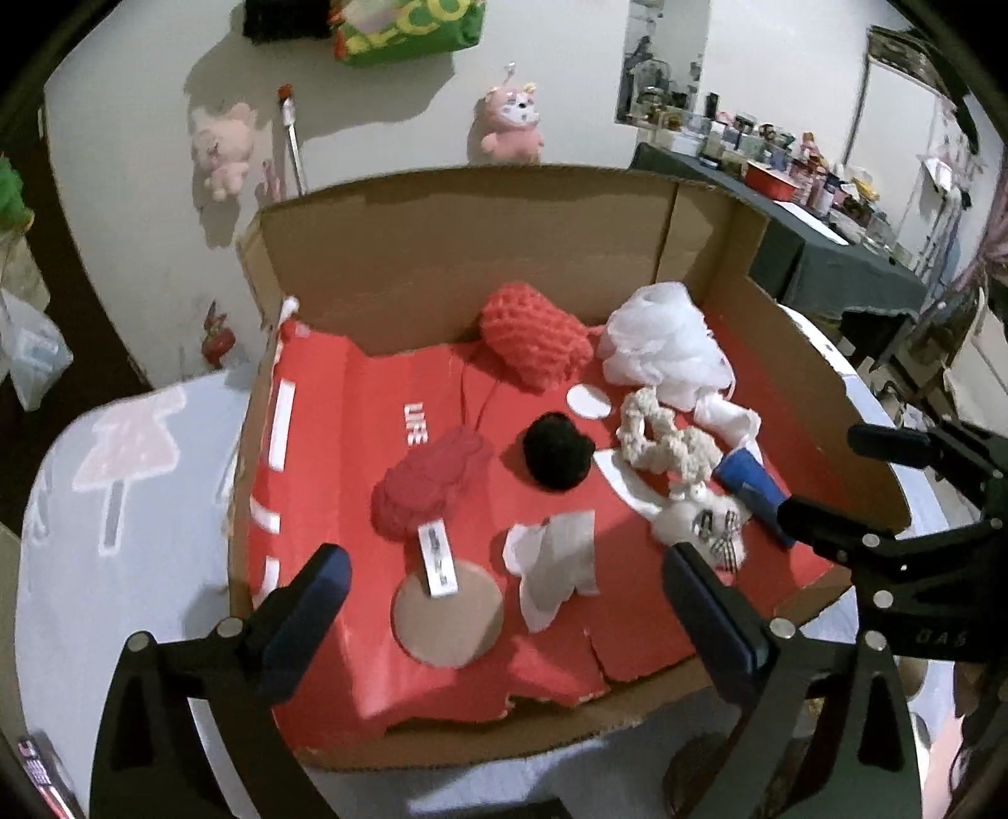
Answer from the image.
> If a spotlight crossed the photo starting at the left edge, would it light the checked bow seen at (727, 541) before or after lighting the centre?
after
> If the photo were rotated 360 degrees, which side would the checked bow seen at (727, 541) end up on, right or left?
right
> After mirroring the image horizontally, which of the two has the smaller x coordinate, the blue roll seen at (753, 489) or the black ball seen at (558, 451)?
the blue roll
> Suppose the small tag seen at (438, 561) leans over sideways onto the blue roll seen at (753, 489). Which side of the small tag seen at (438, 561) should be propped, left or right, camera's view?
right
